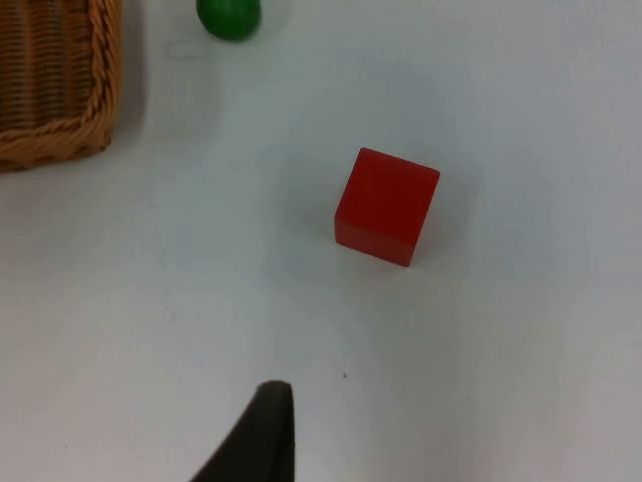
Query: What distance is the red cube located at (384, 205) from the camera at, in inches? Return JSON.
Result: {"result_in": 13.5}
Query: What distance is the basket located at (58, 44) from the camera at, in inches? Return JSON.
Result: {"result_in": 16.7}
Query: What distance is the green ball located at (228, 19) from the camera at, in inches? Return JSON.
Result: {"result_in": 16.3}
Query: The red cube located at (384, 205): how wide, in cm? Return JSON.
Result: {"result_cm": 4.7}
